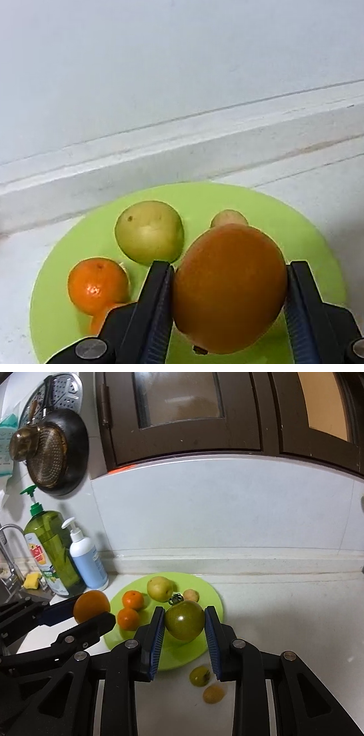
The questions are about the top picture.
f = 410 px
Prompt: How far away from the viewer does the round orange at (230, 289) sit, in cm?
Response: 10.1 centimeters

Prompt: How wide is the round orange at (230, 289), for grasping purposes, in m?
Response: 0.031 meters

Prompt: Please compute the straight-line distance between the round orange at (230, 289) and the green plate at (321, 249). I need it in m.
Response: 0.209 meters

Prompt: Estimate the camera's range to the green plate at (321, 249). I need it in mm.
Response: 296 millimeters

